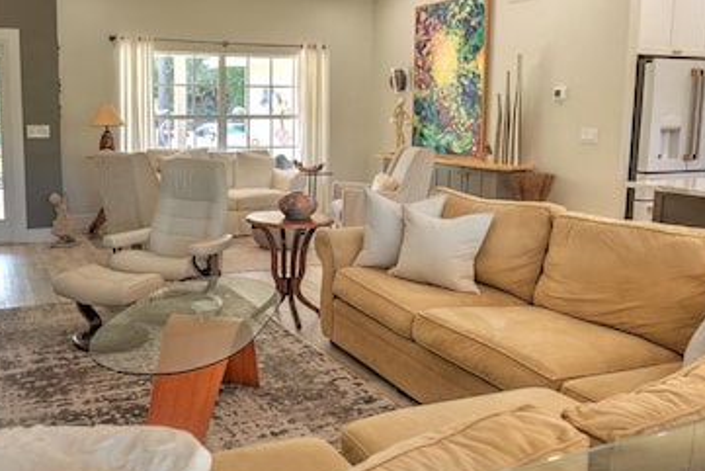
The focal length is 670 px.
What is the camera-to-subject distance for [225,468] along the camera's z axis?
1.65 meters

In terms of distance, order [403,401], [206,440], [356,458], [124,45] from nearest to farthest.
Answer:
[356,458] < [206,440] < [403,401] < [124,45]

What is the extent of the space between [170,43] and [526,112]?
4208 millimetres

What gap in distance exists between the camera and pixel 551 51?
234 inches

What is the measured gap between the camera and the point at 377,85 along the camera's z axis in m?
8.87

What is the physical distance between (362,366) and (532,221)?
45.1 inches

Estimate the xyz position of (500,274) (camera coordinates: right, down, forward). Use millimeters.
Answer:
(725, 187, 3355)

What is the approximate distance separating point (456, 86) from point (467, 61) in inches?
12.4

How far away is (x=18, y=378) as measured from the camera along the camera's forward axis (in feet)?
10.7

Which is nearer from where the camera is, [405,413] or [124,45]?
[405,413]

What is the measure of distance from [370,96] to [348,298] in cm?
593

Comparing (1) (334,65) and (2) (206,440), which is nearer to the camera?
(2) (206,440)

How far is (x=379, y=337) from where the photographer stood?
3303 mm

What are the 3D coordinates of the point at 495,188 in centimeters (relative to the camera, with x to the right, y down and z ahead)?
(140, -47, 670)

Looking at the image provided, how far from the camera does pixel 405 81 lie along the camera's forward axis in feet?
26.7

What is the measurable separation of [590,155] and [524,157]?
0.79 metres

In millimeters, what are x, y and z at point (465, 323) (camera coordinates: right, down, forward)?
(458, 354, 2784)

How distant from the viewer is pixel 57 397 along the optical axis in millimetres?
3067

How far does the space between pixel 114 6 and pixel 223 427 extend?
613 centimetres

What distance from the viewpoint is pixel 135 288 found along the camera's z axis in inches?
139

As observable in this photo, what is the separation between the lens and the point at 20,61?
6184mm

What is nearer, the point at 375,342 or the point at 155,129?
the point at 375,342

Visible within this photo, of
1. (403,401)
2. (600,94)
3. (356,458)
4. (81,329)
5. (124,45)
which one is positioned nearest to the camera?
(356,458)
